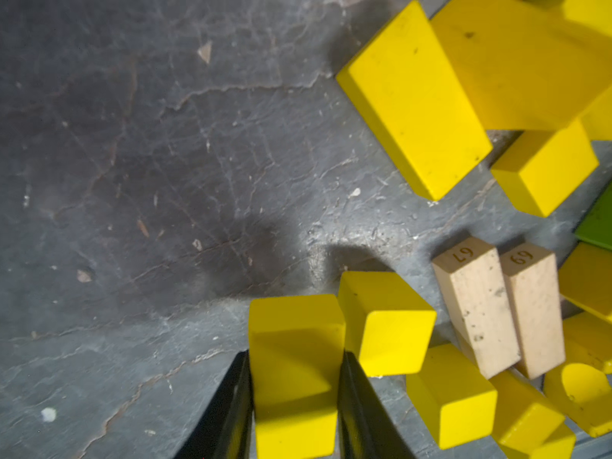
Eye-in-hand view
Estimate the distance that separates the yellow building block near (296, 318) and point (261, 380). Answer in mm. 22 millimetres.
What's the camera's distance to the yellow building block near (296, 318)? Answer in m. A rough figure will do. 0.08 metres.
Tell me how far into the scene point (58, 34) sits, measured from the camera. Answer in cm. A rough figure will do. 7 centimetres.
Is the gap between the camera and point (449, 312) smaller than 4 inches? No.
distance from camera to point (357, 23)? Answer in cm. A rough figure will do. 9 centimetres.
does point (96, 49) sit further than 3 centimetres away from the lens Yes.
